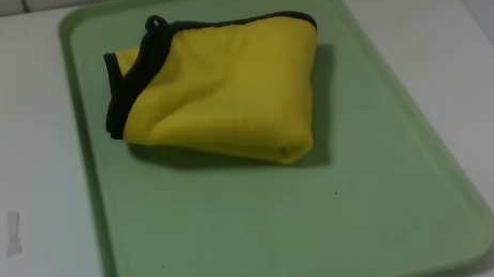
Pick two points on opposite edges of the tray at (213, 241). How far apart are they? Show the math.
Actual span ≈ 26.5 cm
Edge pixels: (89, 181), (419, 111)
Span in the image = √((419 − 89)² + (181 − 111)²) = 337 px
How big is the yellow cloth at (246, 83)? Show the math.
Actual span ≈ 11.9 cm
Edge pixels: (158, 72), (310, 92)
Span in the image = √((310 − 158)² + (92 − 72)²) = 153 px
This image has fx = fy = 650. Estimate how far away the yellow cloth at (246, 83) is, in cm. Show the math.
Distance = focal length × actual span / span in the image = 650 × 11.9 / 153 = 50.6 cm
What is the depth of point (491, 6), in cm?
57.2
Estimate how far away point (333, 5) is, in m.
0.616
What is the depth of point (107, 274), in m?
0.445
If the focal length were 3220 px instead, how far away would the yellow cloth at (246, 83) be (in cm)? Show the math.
Distance = focal length × actual span / span in the image = 3220 × 11.9 / 153 = 250.4 cm
